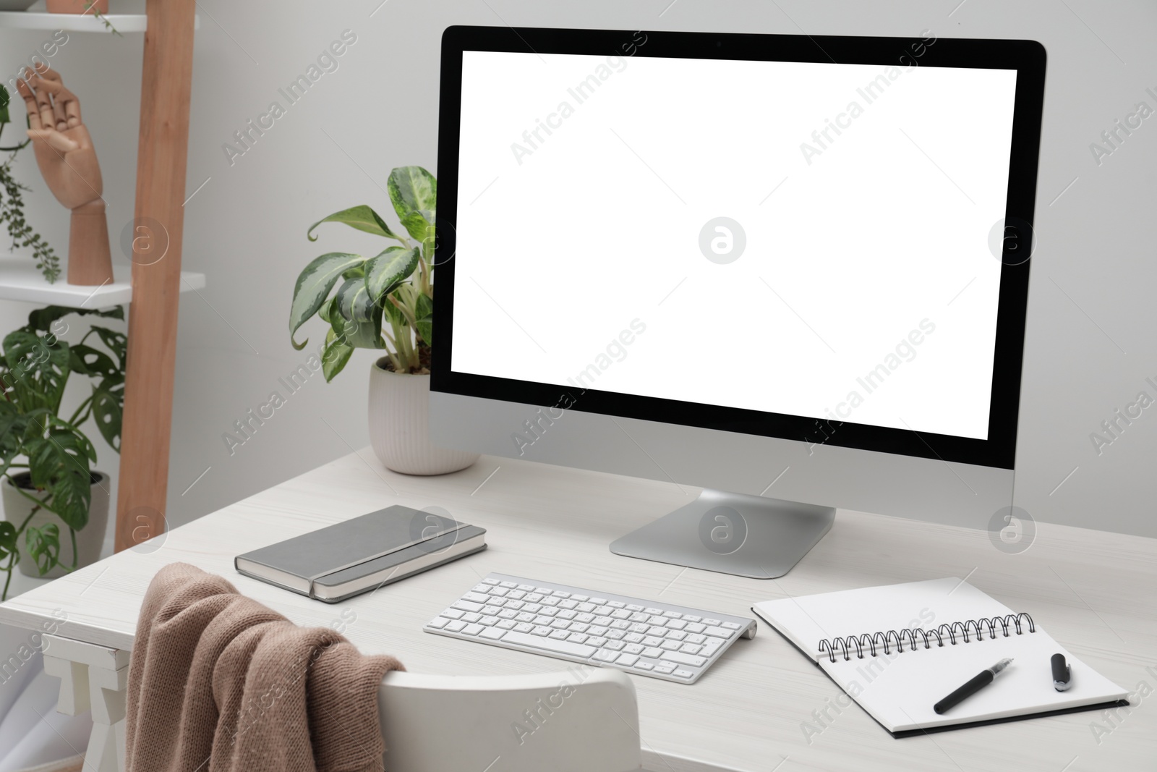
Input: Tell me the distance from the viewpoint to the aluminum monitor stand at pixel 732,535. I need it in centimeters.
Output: Approximately 169.9 centimeters.
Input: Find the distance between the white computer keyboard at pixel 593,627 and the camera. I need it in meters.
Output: About 1.451 meters from the camera.
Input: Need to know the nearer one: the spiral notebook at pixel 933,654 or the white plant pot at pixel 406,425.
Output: The spiral notebook sits closer.
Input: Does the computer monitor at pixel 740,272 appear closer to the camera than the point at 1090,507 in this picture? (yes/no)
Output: yes
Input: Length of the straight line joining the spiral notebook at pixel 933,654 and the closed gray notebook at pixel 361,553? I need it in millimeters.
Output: approx 547 millimeters
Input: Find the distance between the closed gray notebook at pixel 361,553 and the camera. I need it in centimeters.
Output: Approximately 158.0 centimeters.
